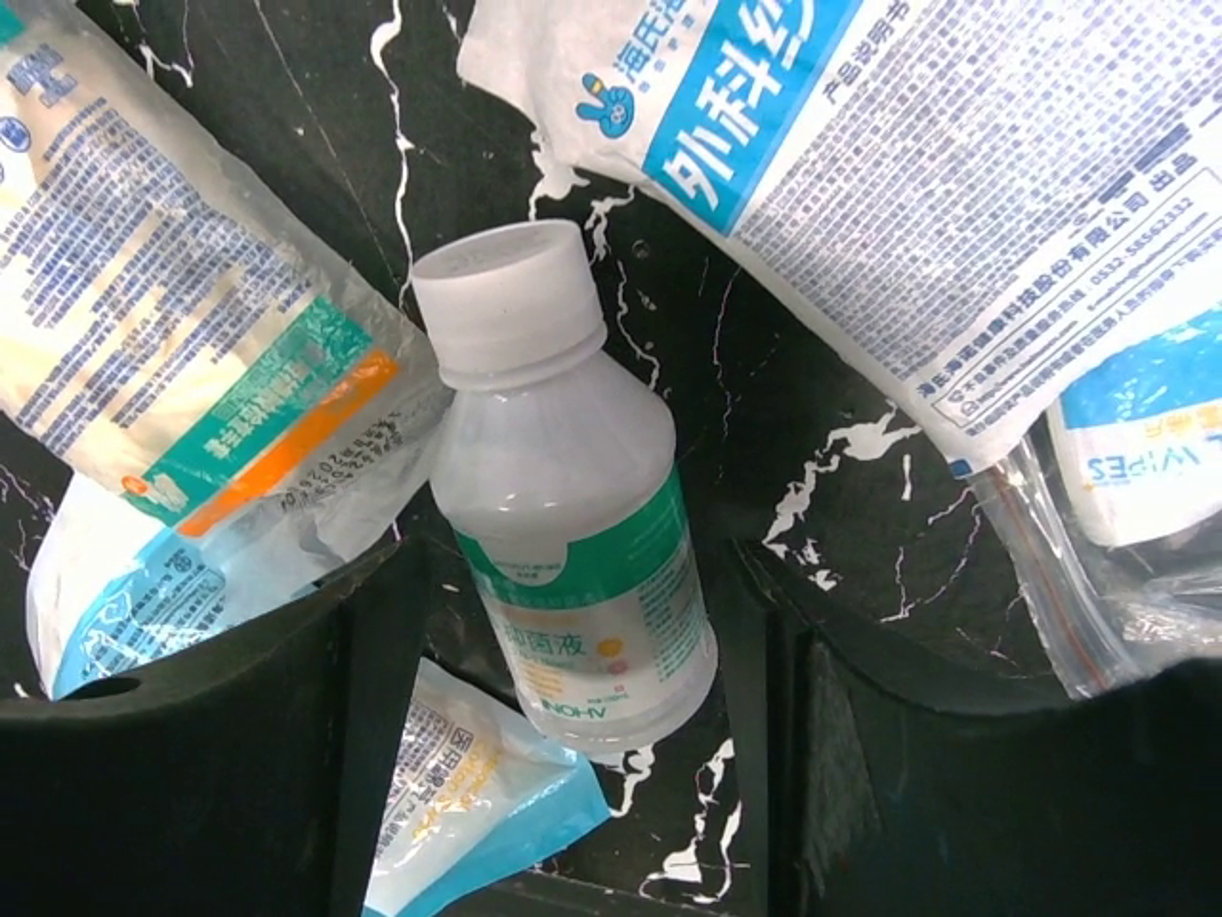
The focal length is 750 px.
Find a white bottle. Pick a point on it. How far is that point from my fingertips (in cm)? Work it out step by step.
Where the fingertips would meet: pixel (571, 550), depth: about 14.9 cm
White bottle: pixel (558, 495), depth: about 12.0 cm
Forward = object depth - fingertip depth = 12.0 - 14.9 = -2.9 cm
Right of the fingertips: about 0.0 cm
Down from the fingertips: about -1.2 cm
Distance = sqrt(forward^2 + right^2 + down^2) = sqrt((-2.9)^2 + 0.0^2 + (-1.2)^2) = 3.1 cm
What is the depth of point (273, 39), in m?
0.131
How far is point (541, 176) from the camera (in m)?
0.136
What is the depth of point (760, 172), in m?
0.108
